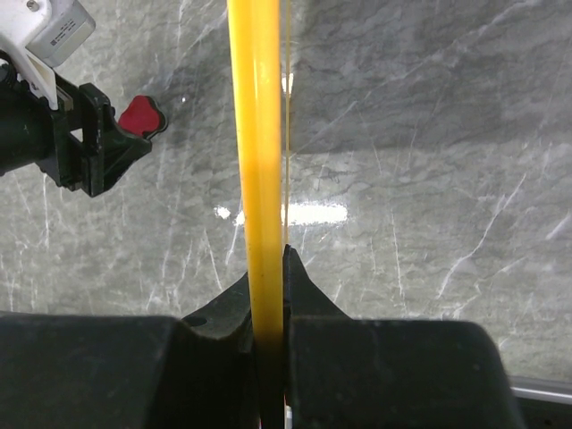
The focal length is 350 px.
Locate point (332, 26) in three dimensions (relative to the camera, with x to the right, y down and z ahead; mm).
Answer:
(34, -159, 298)

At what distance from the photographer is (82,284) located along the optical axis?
1.634 ft

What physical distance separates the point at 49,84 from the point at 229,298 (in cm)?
23.5

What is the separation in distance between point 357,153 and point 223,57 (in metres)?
0.159

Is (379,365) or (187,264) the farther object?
(187,264)

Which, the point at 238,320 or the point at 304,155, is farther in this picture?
the point at 304,155

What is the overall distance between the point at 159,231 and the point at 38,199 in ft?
0.664

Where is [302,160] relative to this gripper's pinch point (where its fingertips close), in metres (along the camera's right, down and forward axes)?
(0.015, -0.069, 0.190)

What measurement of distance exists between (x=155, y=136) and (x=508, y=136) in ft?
1.132

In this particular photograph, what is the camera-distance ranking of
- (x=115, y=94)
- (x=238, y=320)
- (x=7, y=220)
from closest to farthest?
(x=238, y=320) → (x=115, y=94) → (x=7, y=220)

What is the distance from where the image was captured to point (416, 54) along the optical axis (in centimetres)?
28.3

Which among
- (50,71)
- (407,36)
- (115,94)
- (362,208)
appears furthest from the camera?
(115,94)

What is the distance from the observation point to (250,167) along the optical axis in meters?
0.061

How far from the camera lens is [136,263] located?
1.479ft

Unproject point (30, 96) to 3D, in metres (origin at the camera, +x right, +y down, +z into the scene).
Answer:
(-0.183, -0.081, 0.243)

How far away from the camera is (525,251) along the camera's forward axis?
0.296 metres

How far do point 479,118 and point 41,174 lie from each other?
0.521 m

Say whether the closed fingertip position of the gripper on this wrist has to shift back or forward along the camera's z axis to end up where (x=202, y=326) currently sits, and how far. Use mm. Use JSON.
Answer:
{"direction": "back", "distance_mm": 81}

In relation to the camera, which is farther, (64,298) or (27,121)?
(64,298)

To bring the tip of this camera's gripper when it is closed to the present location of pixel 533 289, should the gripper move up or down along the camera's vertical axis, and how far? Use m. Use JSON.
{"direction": "down", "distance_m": 0.048}

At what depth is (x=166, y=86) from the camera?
1.202 feet

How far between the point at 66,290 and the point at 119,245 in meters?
0.146

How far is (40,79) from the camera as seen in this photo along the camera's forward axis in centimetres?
23.0

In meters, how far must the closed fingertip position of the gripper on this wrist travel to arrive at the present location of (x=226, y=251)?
0.260

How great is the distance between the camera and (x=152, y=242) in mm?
432

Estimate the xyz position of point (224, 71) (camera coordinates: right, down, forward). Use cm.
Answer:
(-6.6, -13.7, 34.1)

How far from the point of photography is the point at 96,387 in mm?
30
